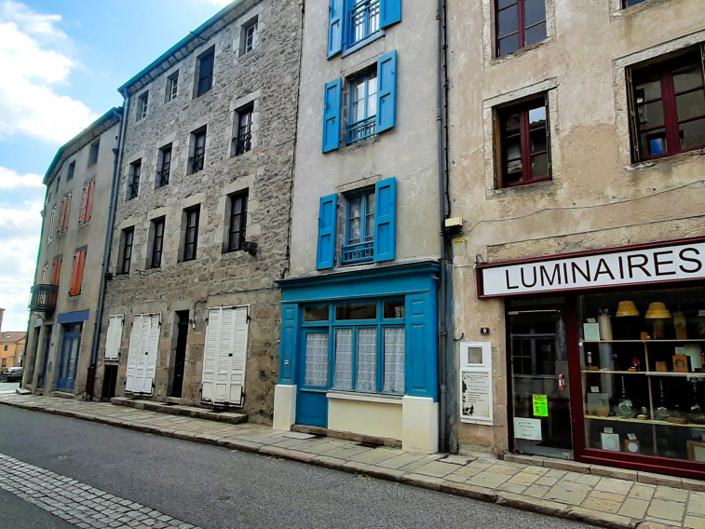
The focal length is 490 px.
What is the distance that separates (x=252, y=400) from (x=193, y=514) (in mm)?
6086

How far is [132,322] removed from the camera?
1367 cm

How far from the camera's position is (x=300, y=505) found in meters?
4.68

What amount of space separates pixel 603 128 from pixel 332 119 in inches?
196

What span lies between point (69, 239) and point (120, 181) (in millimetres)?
4189

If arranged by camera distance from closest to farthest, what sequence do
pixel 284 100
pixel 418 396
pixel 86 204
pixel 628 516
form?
pixel 628 516
pixel 418 396
pixel 284 100
pixel 86 204

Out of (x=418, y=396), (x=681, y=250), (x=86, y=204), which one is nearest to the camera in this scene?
(x=681, y=250)

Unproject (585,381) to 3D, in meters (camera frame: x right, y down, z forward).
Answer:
(3.00, 1.52, 6.68)

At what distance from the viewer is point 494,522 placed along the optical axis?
4.44 meters

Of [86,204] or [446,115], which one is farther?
[86,204]

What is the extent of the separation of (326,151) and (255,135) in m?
2.69

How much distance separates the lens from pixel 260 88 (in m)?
11.9

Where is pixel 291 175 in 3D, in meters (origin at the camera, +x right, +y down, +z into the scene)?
(-1.35, -1.95, 10.64)

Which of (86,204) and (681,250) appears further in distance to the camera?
(86,204)

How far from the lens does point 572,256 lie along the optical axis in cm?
673

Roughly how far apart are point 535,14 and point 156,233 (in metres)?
11.2

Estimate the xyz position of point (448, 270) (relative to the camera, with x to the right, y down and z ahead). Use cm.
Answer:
(147, 9, 779)

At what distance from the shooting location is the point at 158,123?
15.0m

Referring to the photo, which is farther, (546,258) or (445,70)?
(445,70)

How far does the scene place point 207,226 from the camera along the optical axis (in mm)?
12304

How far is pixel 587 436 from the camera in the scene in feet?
21.3

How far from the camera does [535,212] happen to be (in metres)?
7.17

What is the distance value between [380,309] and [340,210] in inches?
87.5
